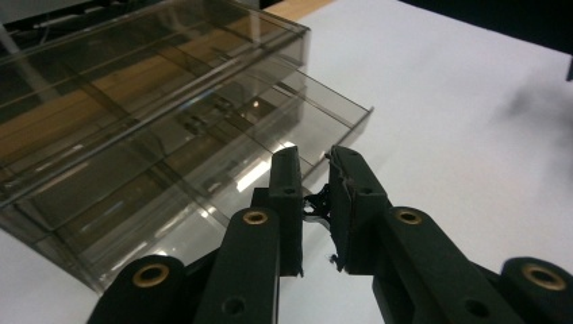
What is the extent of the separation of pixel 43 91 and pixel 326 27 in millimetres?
387

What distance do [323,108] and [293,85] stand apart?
0.114 ft

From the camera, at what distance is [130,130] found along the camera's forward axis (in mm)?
161

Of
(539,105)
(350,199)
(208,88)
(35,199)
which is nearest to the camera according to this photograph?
(350,199)

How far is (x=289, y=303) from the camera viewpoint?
0.672 feet

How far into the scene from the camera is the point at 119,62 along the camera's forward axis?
23.9cm

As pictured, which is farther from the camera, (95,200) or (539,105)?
(539,105)

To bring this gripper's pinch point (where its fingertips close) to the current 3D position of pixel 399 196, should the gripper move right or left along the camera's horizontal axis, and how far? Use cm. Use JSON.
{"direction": "right", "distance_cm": 9.3}

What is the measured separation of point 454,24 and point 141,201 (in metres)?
0.540

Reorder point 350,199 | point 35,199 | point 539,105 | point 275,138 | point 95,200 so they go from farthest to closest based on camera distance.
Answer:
point 539,105 → point 275,138 → point 95,200 → point 35,199 → point 350,199

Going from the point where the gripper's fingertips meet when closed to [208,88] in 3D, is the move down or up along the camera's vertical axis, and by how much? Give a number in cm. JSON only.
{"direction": "up", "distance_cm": 5.5}

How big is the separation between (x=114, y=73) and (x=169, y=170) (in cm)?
9.9

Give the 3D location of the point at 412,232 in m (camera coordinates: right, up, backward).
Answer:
(0.029, -0.016, -0.066)

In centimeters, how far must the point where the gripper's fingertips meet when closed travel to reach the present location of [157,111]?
10.9

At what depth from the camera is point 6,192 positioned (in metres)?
0.131

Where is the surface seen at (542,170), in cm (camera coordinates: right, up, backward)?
(25.7, -0.8, -29.2)

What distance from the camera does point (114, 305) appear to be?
51 millimetres

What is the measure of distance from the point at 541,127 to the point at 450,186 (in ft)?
0.531

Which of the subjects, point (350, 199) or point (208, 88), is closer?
point (350, 199)

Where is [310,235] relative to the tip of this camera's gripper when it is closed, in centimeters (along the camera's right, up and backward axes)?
(1.0, -5.2, -12.5)

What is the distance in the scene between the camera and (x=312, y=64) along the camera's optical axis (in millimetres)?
398

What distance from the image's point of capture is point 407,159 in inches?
11.60

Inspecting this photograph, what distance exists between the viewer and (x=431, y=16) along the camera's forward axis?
1.648 ft

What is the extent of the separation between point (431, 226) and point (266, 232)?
0.039m

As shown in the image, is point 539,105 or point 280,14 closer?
point 539,105

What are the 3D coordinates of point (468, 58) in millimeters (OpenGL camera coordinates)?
(263, 150, -421)

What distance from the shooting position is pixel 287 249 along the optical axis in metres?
0.080
